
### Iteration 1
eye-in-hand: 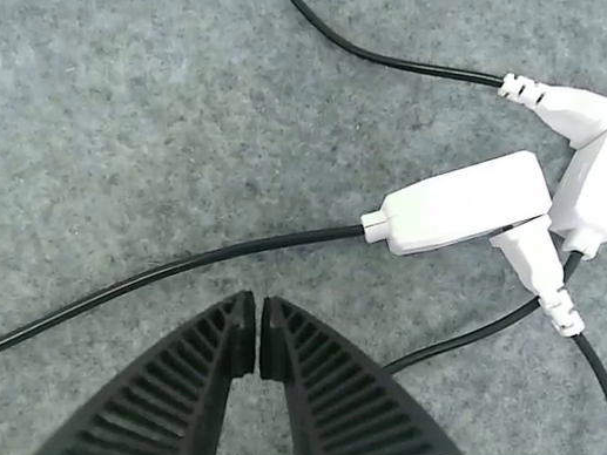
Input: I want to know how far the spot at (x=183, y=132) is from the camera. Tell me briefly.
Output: 18.2 cm from the camera.
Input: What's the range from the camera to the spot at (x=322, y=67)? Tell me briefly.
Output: 19.2 cm, roughly.

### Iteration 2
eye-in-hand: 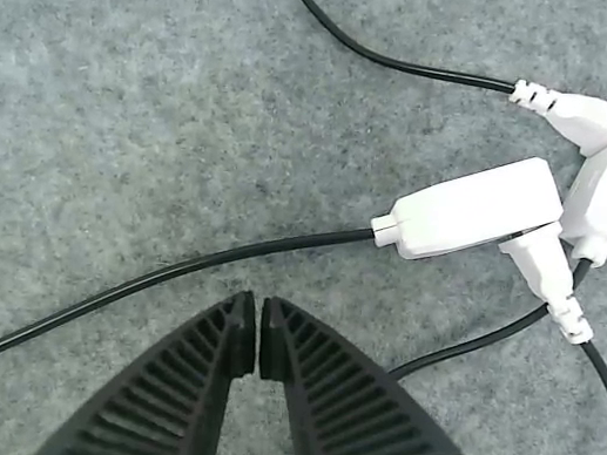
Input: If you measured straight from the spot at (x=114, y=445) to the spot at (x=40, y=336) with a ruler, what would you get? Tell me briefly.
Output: Somewhere around 9.9 cm.
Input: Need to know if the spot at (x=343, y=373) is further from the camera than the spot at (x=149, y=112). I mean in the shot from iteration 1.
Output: Nope.
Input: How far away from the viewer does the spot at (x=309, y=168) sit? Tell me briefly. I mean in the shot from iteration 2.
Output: Close to 18.4 cm.
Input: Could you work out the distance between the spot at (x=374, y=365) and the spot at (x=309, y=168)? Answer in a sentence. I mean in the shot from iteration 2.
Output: My estimate is 9.3 cm.
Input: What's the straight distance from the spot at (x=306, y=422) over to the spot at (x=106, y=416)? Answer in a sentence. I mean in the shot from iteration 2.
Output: I get 3.3 cm.
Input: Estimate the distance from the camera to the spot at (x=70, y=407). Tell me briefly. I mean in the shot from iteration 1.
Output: Around 16.2 cm.
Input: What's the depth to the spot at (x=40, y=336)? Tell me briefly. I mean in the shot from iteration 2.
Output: 16.5 cm or so.
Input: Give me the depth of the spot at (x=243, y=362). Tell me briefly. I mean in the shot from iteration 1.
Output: 12.0 cm or so.
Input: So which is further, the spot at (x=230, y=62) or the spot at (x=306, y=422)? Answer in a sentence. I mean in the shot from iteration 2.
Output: It's the spot at (x=230, y=62).
